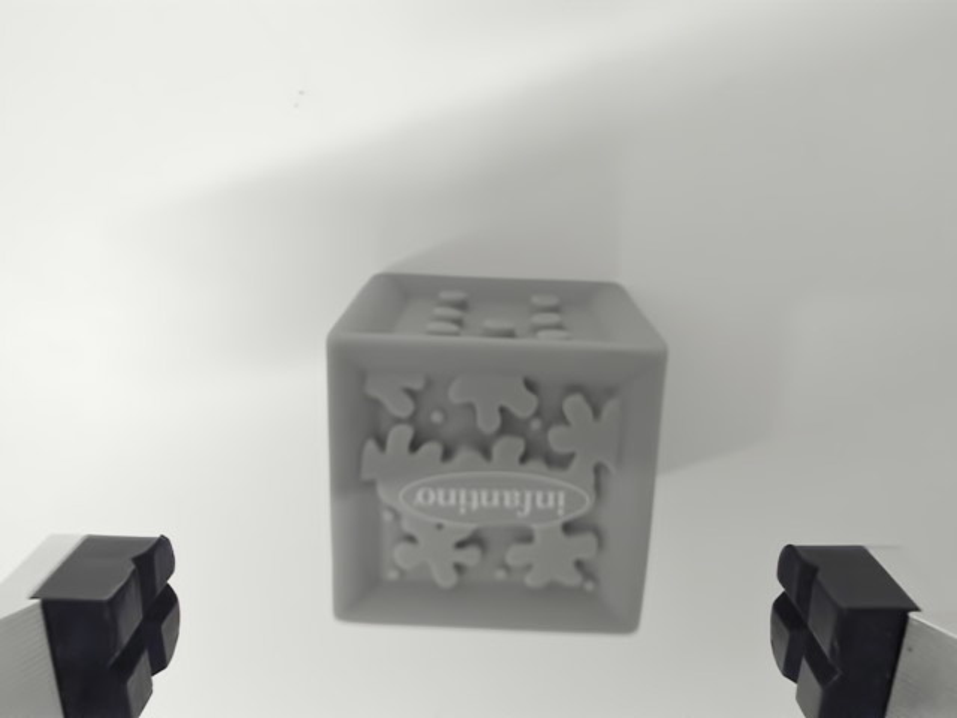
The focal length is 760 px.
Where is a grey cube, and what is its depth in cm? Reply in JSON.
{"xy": [497, 403], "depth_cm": 12.6}
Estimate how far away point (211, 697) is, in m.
0.203
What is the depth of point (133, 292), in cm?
17.0
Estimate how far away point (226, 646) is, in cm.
19.8
